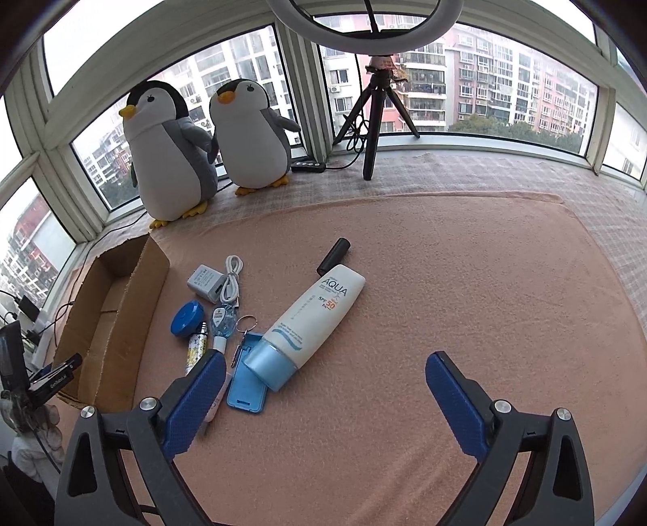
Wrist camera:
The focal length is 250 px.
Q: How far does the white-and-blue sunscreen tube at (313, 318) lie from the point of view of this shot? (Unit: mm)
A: 221 millimetres
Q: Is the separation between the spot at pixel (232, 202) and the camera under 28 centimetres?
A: No
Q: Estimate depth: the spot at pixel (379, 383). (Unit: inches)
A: 7.9 inches
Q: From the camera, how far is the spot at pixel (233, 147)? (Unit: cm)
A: 36.3 centimetres
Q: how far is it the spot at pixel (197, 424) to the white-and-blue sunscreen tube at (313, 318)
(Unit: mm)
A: 153 millimetres
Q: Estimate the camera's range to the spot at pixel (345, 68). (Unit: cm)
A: 34.8 centimetres
